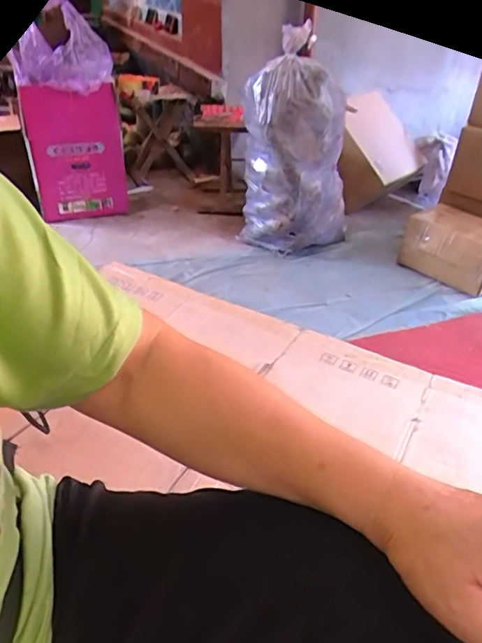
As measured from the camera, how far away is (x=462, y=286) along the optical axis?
1349 mm

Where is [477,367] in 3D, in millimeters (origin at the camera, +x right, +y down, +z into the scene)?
(527, 102, 1114)

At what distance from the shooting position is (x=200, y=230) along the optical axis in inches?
70.83

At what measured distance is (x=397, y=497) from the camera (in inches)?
10.31

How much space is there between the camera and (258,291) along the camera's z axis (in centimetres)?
142.3

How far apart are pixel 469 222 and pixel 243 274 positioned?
0.680m

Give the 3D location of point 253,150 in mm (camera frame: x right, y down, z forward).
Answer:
(39, -509, 1490)

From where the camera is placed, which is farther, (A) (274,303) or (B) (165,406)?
(A) (274,303)

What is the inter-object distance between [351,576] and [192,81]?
2314 mm

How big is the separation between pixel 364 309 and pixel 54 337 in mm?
1162

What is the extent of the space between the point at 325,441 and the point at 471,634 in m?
0.112

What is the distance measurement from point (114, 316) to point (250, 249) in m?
1.301

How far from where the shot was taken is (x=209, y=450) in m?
0.319

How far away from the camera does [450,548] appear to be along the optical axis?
0.234 meters

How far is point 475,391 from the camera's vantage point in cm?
105.1

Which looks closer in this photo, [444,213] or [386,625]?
[386,625]

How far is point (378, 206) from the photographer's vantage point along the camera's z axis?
5.912 feet

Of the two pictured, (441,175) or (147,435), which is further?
(441,175)

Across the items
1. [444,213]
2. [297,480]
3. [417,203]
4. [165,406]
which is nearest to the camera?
[297,480]

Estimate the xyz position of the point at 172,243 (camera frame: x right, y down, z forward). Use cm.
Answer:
(-23.8, -26.9, 172.6)

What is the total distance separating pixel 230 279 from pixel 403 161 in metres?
0.938

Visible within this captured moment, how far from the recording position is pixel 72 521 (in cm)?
38.3

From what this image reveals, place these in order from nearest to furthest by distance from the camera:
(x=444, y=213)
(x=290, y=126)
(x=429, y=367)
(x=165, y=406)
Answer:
(x=165, y=406) < (x=429, y=367) < (x=290, y=126) < (x=444, y=213)
